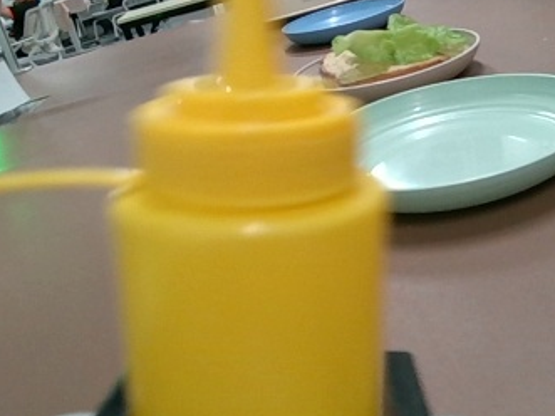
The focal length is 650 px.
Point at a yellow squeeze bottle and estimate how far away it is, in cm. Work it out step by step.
Pixel: (252, 223)
Edges: (113, 228), (384, 228)
Size in the image = 384 - 113 = 271 px
Real size ≈ 4.5 cm
Depth = focal length * real size / size in the image = 650 * 4.5 / 271 = 10.8 cm
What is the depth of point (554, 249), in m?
0.312
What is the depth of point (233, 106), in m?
0.102
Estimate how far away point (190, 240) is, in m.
0.098
